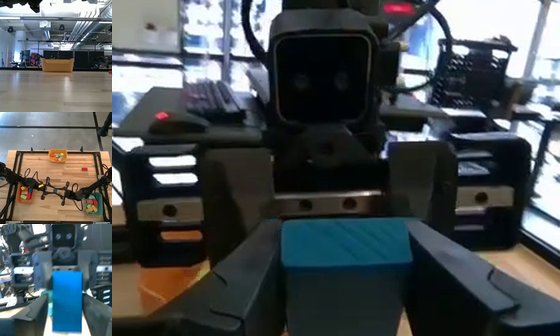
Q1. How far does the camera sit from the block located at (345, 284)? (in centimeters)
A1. 9.3 centimeters

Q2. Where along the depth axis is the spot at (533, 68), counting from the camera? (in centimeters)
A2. 428.7 centimeters

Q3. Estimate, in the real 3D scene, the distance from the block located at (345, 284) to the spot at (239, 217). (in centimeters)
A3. 7.2 centimeters

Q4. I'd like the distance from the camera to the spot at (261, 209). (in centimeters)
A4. 15.7 centimeters

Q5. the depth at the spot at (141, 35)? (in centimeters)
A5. 262.5 centimeters

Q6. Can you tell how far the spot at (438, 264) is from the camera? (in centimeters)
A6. 7.9 centimeters

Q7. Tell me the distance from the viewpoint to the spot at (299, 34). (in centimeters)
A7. 17.4 centimeters

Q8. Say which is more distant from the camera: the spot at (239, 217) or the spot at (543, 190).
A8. the spot at (543, 190)

